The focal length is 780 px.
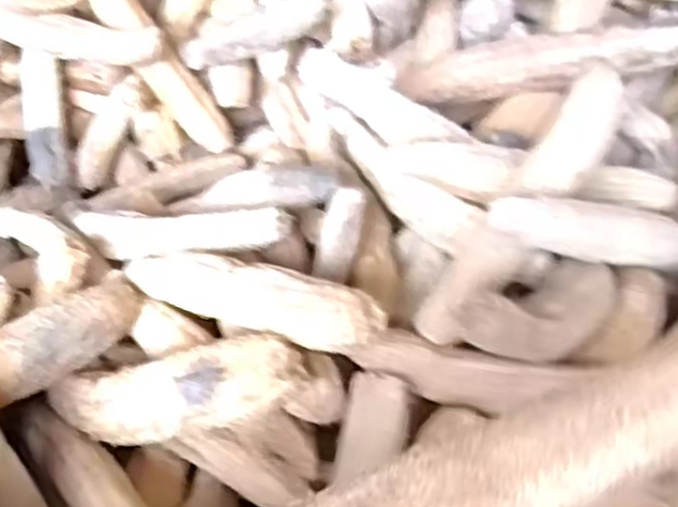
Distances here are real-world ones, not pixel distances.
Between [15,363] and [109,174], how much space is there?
31.43 inches

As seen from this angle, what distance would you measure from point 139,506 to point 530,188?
0.576m

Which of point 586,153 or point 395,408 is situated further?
point 586,153

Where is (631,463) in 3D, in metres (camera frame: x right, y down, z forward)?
(0.136, 0.101, 0.395)

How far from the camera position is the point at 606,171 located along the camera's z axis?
1.055m

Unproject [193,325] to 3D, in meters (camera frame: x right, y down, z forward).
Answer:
(-0.193, 0.096, 1.016)

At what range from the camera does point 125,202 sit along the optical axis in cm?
133.9

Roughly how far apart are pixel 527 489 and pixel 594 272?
2.073ft

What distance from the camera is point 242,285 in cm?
94.3

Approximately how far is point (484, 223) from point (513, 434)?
1.656ft

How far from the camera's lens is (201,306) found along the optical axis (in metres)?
0.993

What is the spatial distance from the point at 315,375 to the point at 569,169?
1.237 feet

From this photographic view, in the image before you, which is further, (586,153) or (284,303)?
(586,153)

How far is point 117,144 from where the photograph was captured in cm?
158.2

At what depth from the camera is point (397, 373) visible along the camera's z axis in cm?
92.2

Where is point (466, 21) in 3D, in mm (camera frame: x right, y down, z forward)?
(216, -410, 1511)

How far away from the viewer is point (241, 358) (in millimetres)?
845

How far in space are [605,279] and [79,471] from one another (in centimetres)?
65.4

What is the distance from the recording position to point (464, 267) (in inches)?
35.43

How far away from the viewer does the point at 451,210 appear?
1051mm
